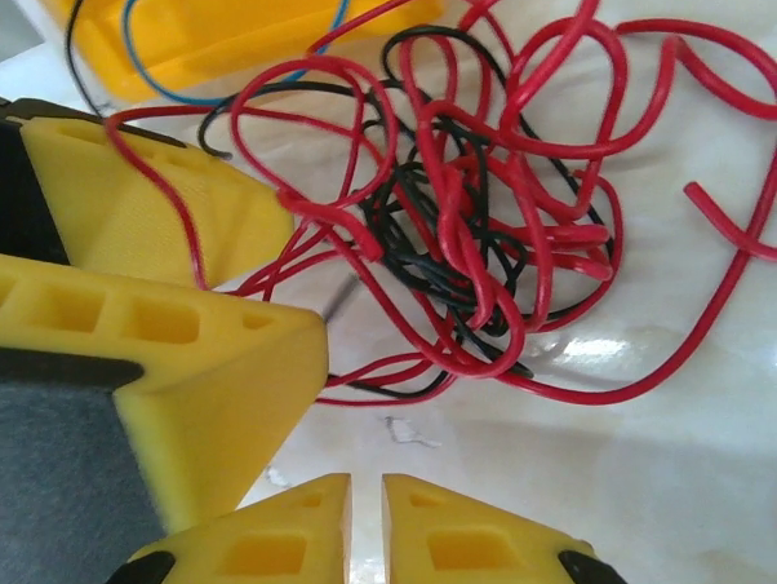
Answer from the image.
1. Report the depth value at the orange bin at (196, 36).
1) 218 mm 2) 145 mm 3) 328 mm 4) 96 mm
2
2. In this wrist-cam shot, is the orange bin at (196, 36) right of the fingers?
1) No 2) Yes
1
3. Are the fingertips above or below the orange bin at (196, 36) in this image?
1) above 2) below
2
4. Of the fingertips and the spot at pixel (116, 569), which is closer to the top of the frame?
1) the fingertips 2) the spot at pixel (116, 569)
1
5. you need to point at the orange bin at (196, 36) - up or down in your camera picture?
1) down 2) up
2
